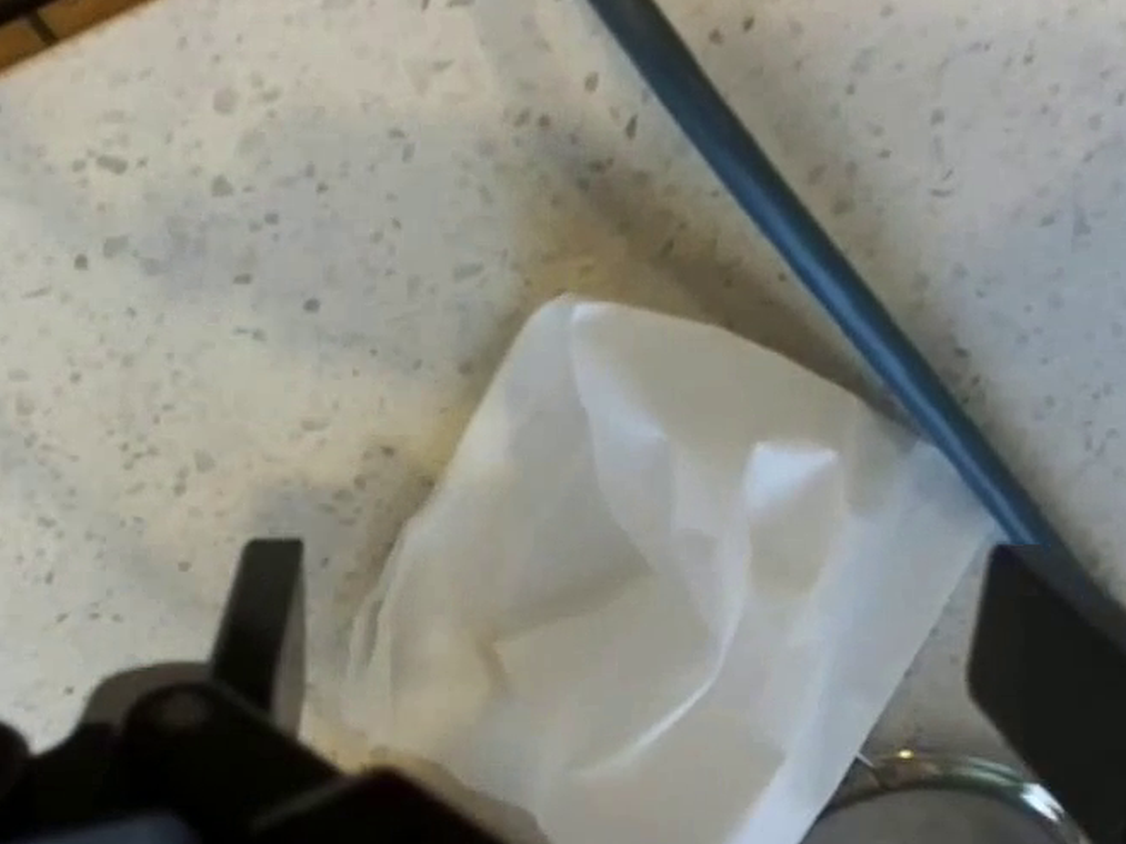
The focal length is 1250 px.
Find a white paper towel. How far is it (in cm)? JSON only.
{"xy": [687, 548], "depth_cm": 23.3}
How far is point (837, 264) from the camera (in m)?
0.228
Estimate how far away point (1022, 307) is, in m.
0.262
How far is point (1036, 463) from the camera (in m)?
0.276
